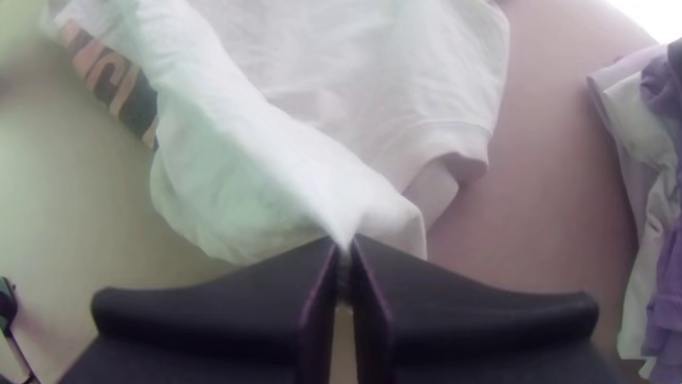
(1) What distance separates the point at column 355, row 74 from the camera? Roughly is fine. Don't use digits.
Solution: twenty-seven centimetres
(2) Please determine whether the point at column 519, row 123 is closer to the camera than the point at column 346, row 351.
Solution: no
(3) i need the depth for the point at column 455, row 77
Roughly is fine. Don't use digits.
Solution: twenty-five centimetres
(4) If you stretched a string from the point at column 355, row 74 straight to the point at column 79, row 244, how long would it be? Roughly is fine. Don't use digits.
Solution: twenty-nine centimetres
(5) Depth estimate for the point at column 72, row 223, please. Roughly is fine. Don't use digits.
Solution: twenty-five centimetres
